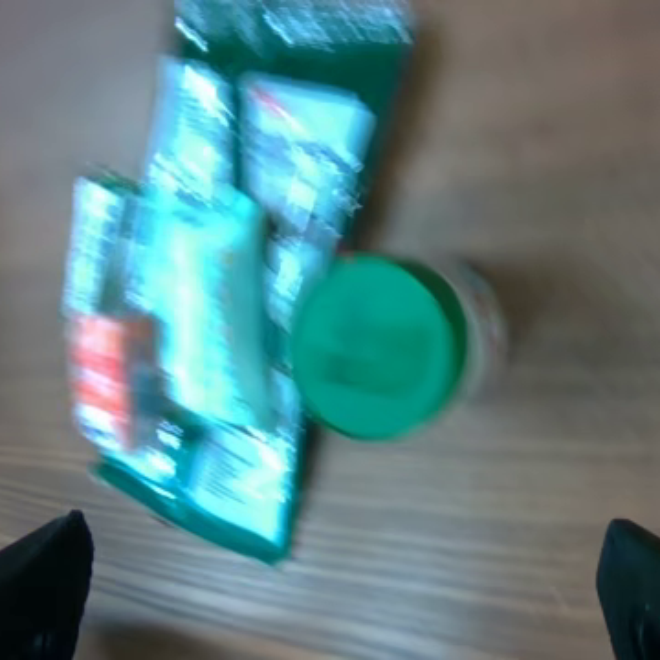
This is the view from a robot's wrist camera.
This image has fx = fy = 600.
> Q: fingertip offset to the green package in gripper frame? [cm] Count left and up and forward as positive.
(3.0, 6.4, 22.7)
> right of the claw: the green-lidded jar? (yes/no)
yes
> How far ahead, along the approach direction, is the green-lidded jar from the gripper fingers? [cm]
11.1
